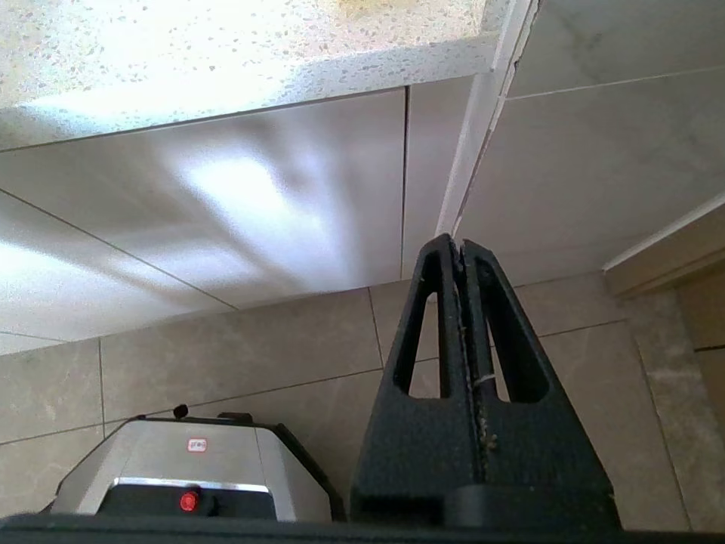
farther from camera: the silver appliance at pixel x=190, y=469 or the point at x=346, y=415?

the point at x=346, y=415

farther from camera: the point at x=627, y=297 or the point at x=165, y=60?

the point at x=627, y=297

farther from camera: the point at x=671, y=193 or the point at x=644, y=255?

the point at x=644, y=255

farther from camera: the point at x=216, y=338 or the point at x=127, y=433?

the point at x=216, y=338

Based on this photo, what's the distance between the point at x=165, y=60 and the silver appliance at pixel x=190, y=469? Use cm.

81.9 centimetres

Estimate the real-world distance between the point at x=671, y=193 and the point at x=216, y=338. Use cm.

111.7 centimetres

